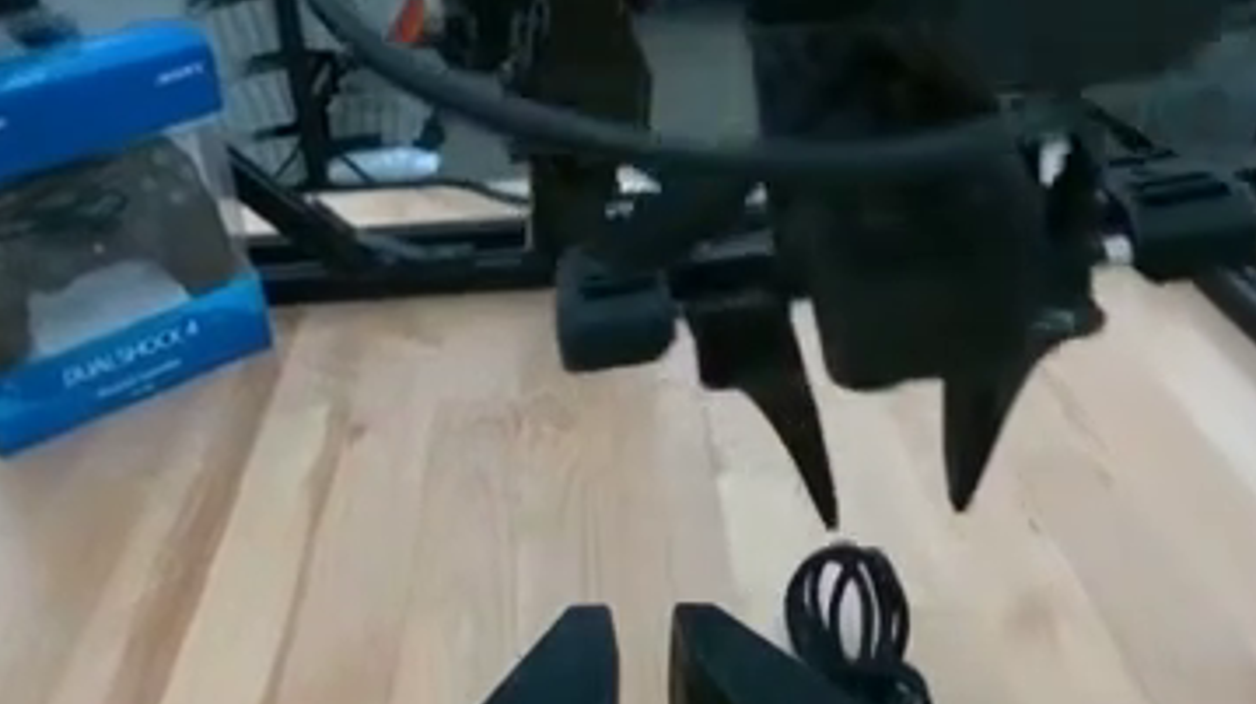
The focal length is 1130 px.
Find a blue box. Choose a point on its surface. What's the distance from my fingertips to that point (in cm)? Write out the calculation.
Where the fingertips would meet: at (632, 646), depth ≈ 10.9 cm
Blue box: at (43, 155), depth ≈ 54.7 cm
Ahead = object depth - fingertip depth = 54.7 - 10.9 = 43.8 cm
Right of the fingertips ≈ -24.4 cm
Down from the fingertips ≈ -16.3 cm
Straight-line distance = √(ahead² + right² + down²) = √(43.8² + (-24.4)² + (-16.3)²) = 52.7 cm
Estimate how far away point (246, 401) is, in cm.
63.0
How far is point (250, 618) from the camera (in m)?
0.481
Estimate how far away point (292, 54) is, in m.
2.576
